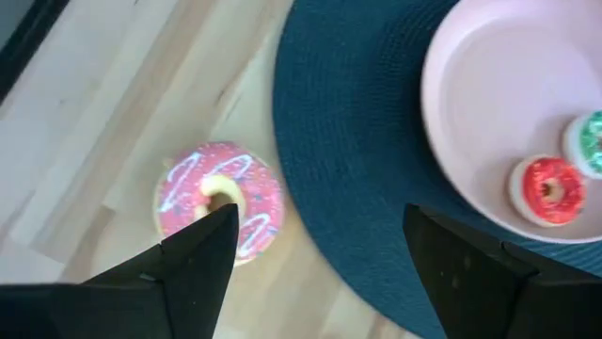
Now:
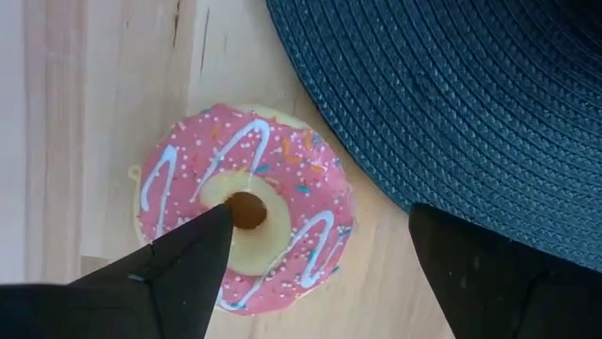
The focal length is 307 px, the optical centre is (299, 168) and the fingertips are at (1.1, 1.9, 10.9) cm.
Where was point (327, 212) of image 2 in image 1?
[266, 215]
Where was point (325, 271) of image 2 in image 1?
[254, 250]
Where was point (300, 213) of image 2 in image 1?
[252, 210]
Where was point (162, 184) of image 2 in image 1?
[184, 170]
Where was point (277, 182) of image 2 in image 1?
[244, 189]
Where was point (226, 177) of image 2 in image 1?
[219, 178]
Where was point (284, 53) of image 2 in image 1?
[273, 130]
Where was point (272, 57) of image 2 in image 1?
[265, 130]
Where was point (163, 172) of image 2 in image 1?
[187, 164]
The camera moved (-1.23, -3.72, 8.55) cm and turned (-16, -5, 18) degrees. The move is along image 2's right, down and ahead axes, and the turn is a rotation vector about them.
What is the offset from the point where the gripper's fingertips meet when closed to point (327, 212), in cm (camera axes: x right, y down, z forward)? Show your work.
In image 1: (266, 215)
Lens distortion: small
With the camera's turn undone = (266, 215) rotated by (16, 5, -18) degrees = (295, 134)
Disparity in y = 134 − 212 = -78 px
Pixels from centre = 134 − 168 = -34 px
Depth = (focal length × move down − pixels from centre × move ahead) / disparity = (307 × (-3.72) − (-34) × 8.55) / (-78) = (-1142.04 − (-290.7)) / (-78) = -851.34 / (-78) = 10.9 cm
Right of the camera = (x − centre x) × depth / focal length = (327 − 299) × 10.9 / 307 = 1.0 cm
Down from the camera = (y − centre y) × depth / focal length = (212 − 168) × 10.9 / 307 = 1.6 cm
From the fingertips = (right, down, depth) − fingertips = (1.0, 1.6, 10.9) − (1.1, 1.9, 10.9) = (-0.1, -0.3, 0.0) cm
Between the fingers? yes
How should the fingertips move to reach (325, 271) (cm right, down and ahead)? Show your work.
In image 1: (254, 250)
Lens distortion: small
With the camera's turn undone = (254, 250) rotated by (16, 5, -18) degrees = (295, 169)
Disparity in y = 169 − 271 = -102 px
Pixels from centre = 169 − 168 = 1 px
Depth = (focal length × move down − pixels from centre × move ahead) / disparity = (307 × (-3.72) − 1 × 8.55) / (-102) = (-1142.04 − 8.55) / (-102) = -1150.59 / (-102) = 11.3 cm
Right of the camera = (x − centre x) × depth / focal length = (325 − 299) × 11.3 / 307 = 1.0 cm
Down from the camera = (y − centre y) × depth / focal length = (271 − 168) × 11.3 / 307 = 3.8 cm
From the fingertips = (right, down, depth) − fingertips = (1.0, 3.8, 11.3) − (1.1, 1.9, 10.9) = (-0.1, 1.9, 0.4) cm
Between the fingers? no
